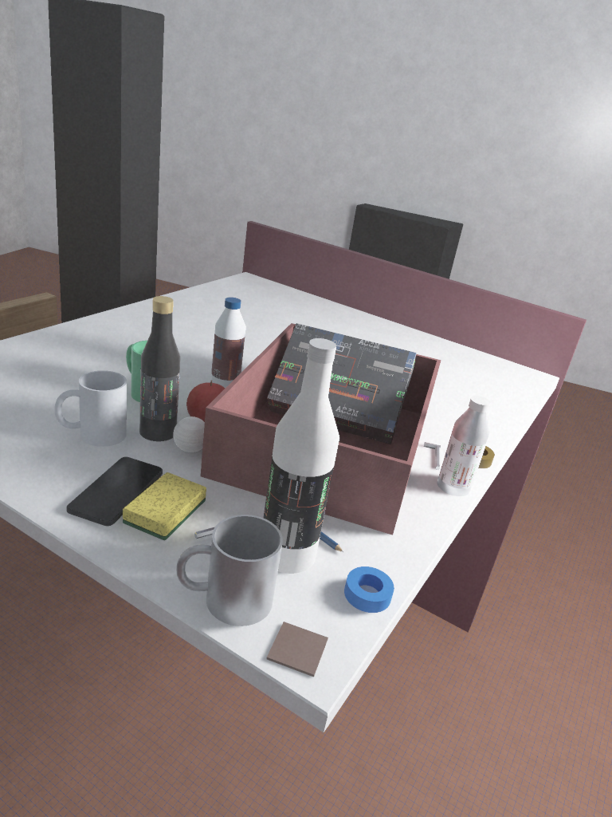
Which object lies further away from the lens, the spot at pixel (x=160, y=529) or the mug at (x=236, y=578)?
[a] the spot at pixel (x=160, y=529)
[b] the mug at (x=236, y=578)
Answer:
[a] the spot at pixel (x=160, y=529)
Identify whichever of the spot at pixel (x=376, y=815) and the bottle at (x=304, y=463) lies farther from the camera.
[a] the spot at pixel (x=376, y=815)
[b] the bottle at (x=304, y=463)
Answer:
[a] the spot at pixel (x=376, y=815)
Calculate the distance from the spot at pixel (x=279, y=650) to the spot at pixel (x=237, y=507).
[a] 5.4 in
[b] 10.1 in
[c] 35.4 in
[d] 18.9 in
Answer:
[b] 10.1 in
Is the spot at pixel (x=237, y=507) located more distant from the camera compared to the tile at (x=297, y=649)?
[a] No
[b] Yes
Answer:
[b] Yes
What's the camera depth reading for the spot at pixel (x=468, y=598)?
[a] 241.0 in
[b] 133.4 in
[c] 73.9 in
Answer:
[c] 73.9 in
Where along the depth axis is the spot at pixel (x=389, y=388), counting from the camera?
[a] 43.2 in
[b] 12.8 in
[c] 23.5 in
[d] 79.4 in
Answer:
[a] 43.2 in
